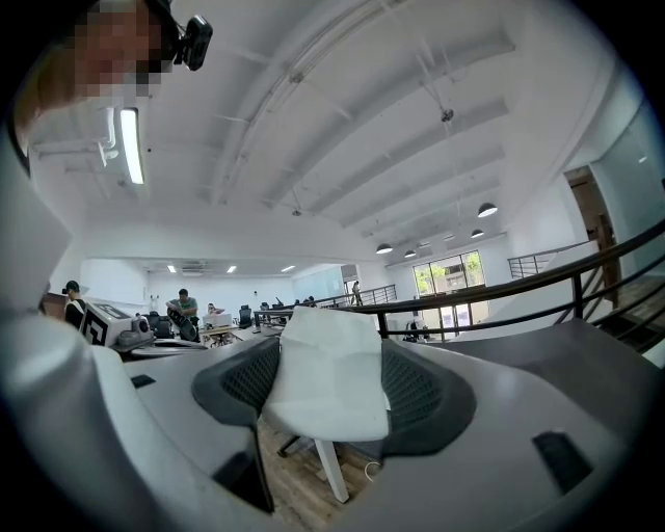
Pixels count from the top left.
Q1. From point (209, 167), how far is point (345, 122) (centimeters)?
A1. 258.7 cm

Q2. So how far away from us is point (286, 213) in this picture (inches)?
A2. 175.0 in

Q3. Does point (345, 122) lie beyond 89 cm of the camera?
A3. yes

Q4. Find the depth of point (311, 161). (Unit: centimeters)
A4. 278.5 cm

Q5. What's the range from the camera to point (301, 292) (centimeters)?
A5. 668.9 cm

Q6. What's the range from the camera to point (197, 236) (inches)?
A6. 109.4 in

